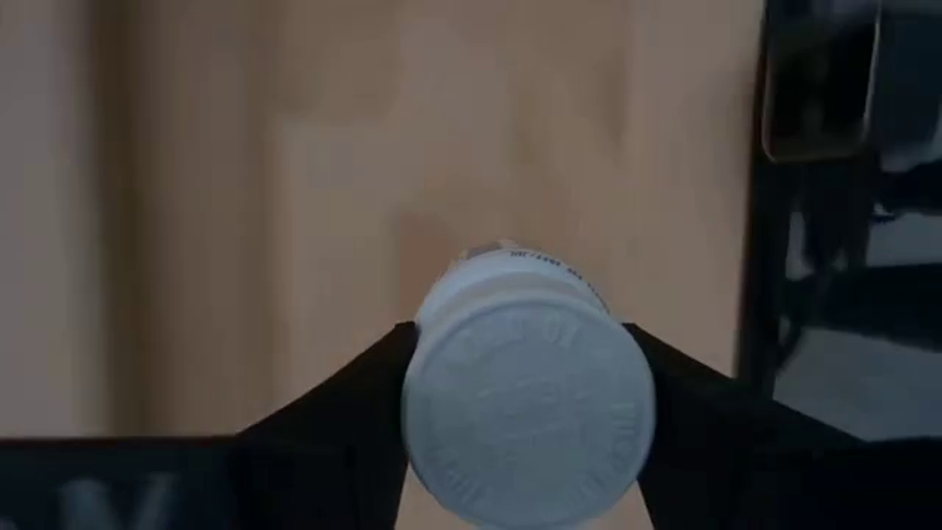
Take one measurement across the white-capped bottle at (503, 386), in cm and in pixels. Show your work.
True size ≈ 4.3 cm
Edge pixels: (404, 386), (654, 386)
Size in the image = 654 − 404 = 250 px
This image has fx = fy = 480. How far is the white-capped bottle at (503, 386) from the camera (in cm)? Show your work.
Depth = focal length × true size / size in the image = 480 × 4.3 / 250 = 8.3 cm
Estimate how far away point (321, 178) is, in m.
0.187
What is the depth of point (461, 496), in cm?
8.3
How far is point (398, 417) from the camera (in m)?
0.083
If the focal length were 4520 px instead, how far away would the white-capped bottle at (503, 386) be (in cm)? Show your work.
Depth = focal length × true size / size in the image = 4520 × 4.3 / 250 = 77.7 cm
